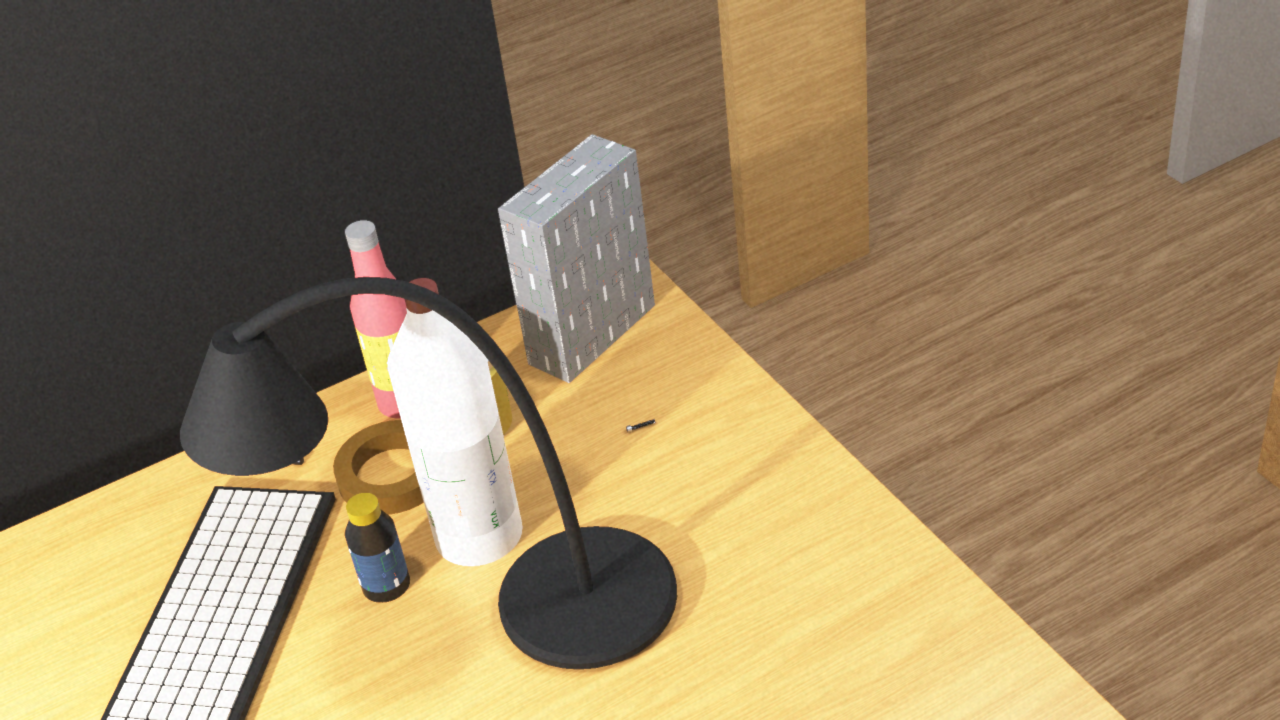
### So how far is the bottle @ (454, 437) from the surface at (322, 21)?
1) 0.72 m
2) 0.49 m
1

### How long would a straight line from the surface at (214, 319) to the box @ (578, 256) be?
1) 0.45 m
2) 0.64 m
2

### From where this photo was taken, how far away is the bottle @ (454, 437)?
1) 0.97 m
2) 1.53 m
3) 0.61 m
2

### What's the distance between the surface at (607, 338) and the surface at (297, 571)?
1) 0.94 m
2) 0.43 m
3) 0.20 m
2

### The box @ (578, 256) — depth?
1) 0.71 m
2) 1.11 m
3) 1.75 m
3

